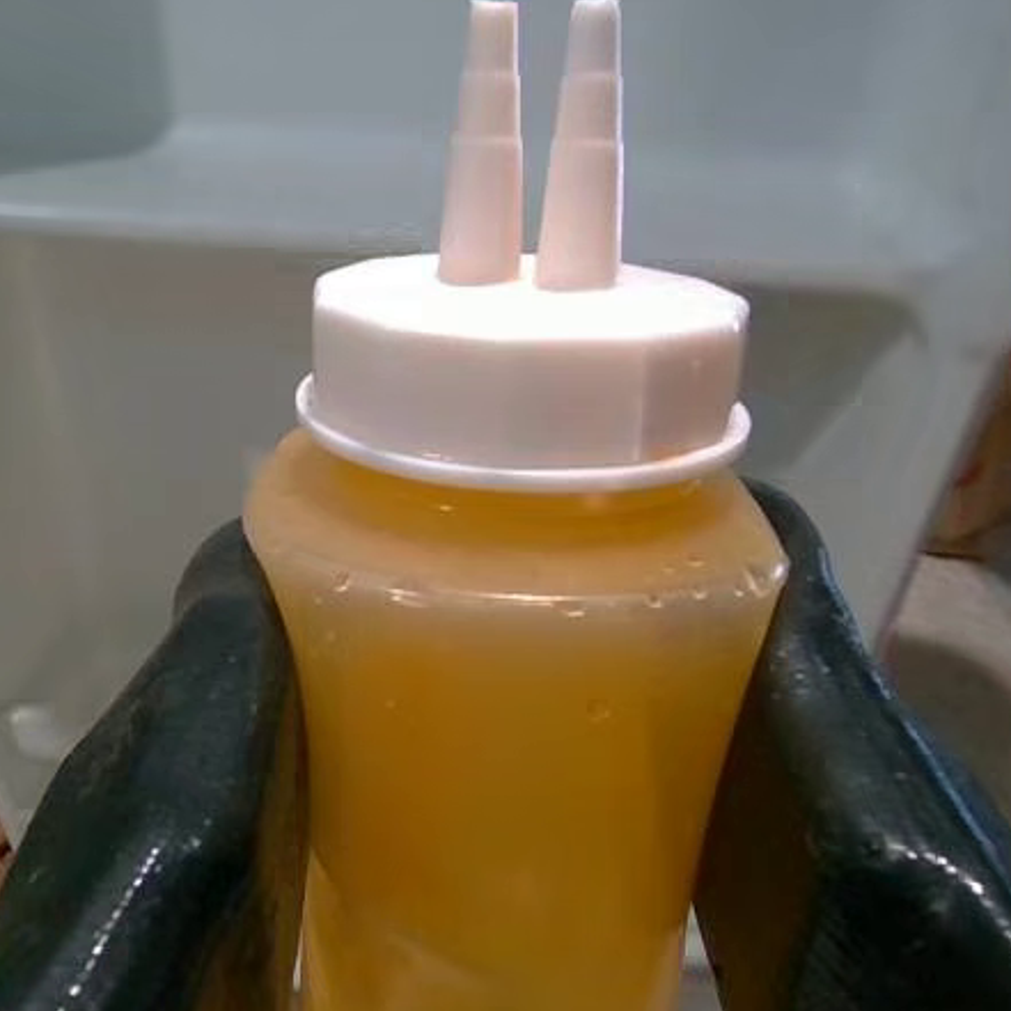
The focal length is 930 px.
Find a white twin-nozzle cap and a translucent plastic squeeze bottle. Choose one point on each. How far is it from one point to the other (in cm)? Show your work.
White twin-nozzle cap: pixel (480, 365), depth ≈ 6.1 cm
Translucent plastic squeeze bottle: pixel (526, 571), depth ≈ 6.1 cm
Difference across the image ≈ 1.4 cm
Depth difference = 6.1 − 6.1 = 0.0 cm
Distance = √(difference across the image² + depth difference²) = √(1.4² + 0.0²) = 1.4 cm
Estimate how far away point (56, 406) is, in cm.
39.2
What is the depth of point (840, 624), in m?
0.068
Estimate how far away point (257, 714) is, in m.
0.062
